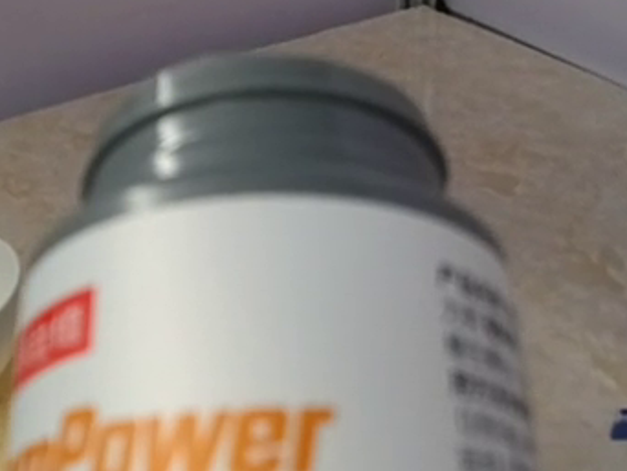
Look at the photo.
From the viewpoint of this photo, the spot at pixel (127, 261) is 7.6 cm away.
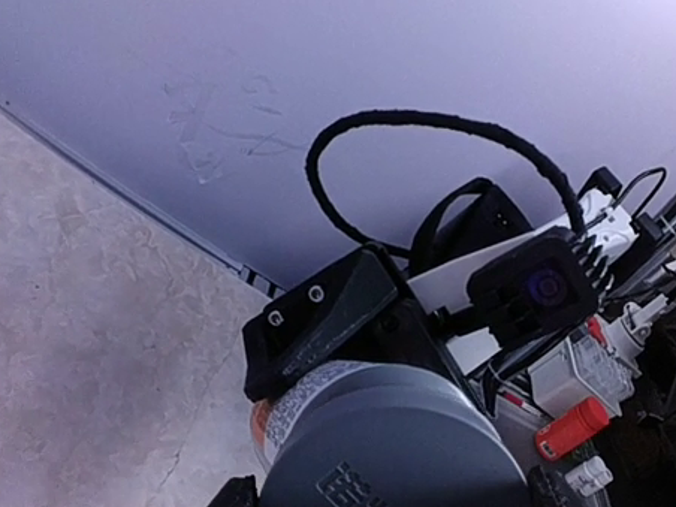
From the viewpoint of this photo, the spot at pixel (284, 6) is 50.6 cm away.
